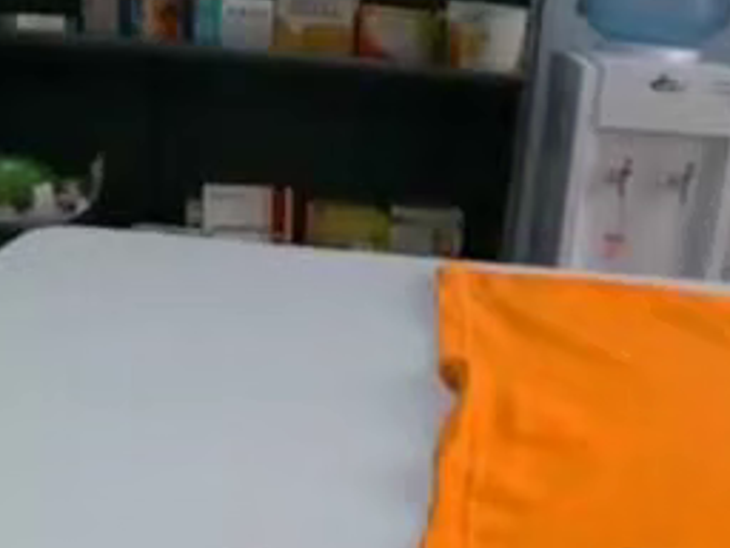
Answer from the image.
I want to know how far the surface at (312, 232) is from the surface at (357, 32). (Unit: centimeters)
About 39.9 cm.
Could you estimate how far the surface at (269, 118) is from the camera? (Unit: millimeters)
Close to 1945 mm.
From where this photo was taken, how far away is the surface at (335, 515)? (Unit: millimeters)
Looks like 360 mm.
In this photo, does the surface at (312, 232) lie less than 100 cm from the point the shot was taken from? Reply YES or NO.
NO
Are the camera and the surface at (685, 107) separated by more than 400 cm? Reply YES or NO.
NO
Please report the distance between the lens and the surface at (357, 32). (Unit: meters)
1.817 m, roughly.
